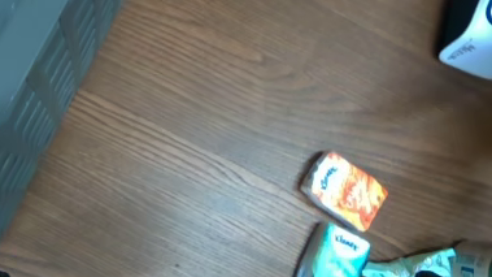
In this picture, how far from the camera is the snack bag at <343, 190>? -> 42.2 cm from the camera.
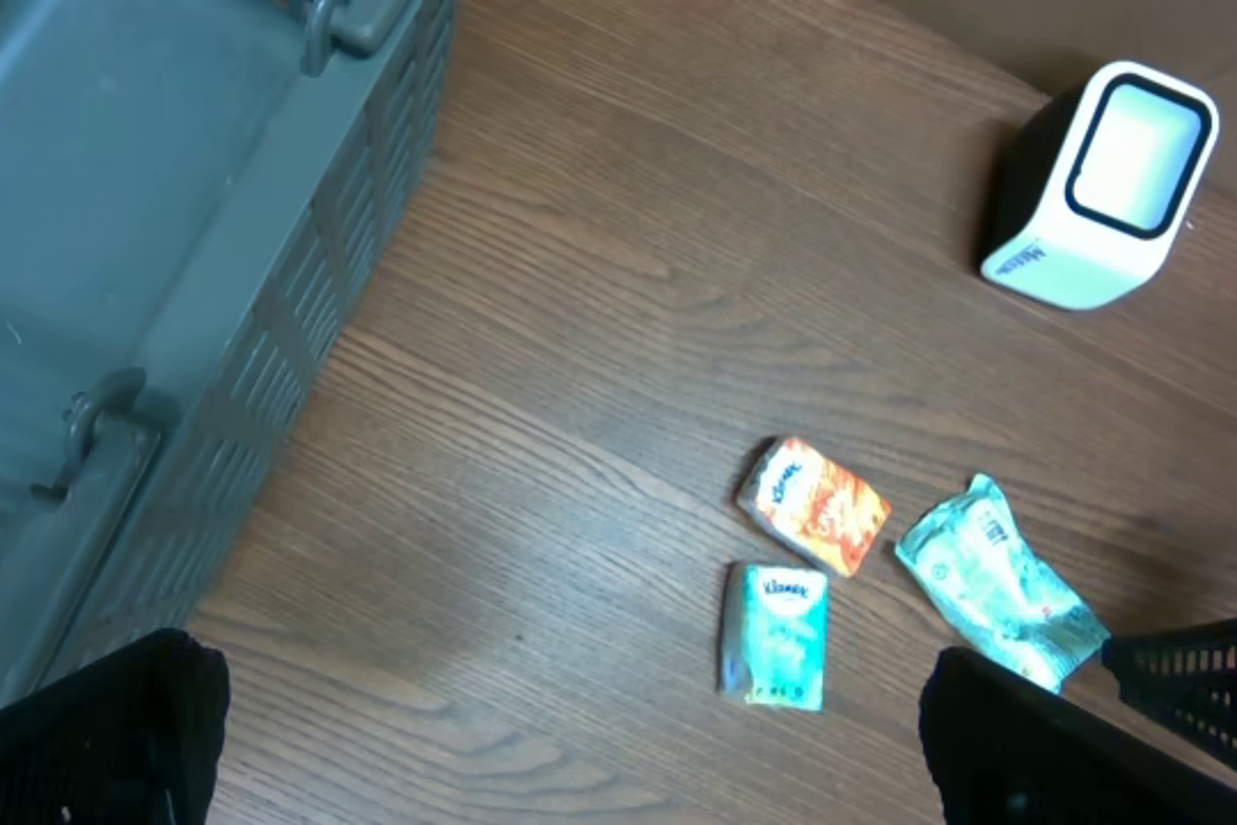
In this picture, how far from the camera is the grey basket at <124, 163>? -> 39.3 cm from the camera.
